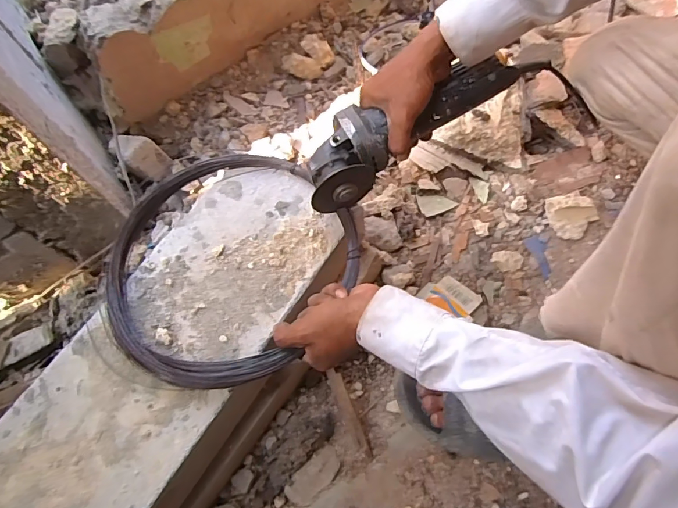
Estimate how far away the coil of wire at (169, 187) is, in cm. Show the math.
Edges: (106, 271), (358, 271)
Real size: about 29.7 cm
Size in pixels = 358 - 106 = 252 px
Focal length: about 430 px
Depth = focal length * real size / size in pixels = 430 * 29.7 / 252 = 50.7 cm
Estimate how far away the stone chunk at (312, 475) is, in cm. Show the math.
Edges: (336, 452), (289, 501)
Real size: about 8.2 cm
Size in pixels = sqrt((336 - 289)^2 + (501 - 452)^2) = 68 px
Depth = focal length * real size / size in pixels = 430 * 8.2 / 68 = 51.9 cm
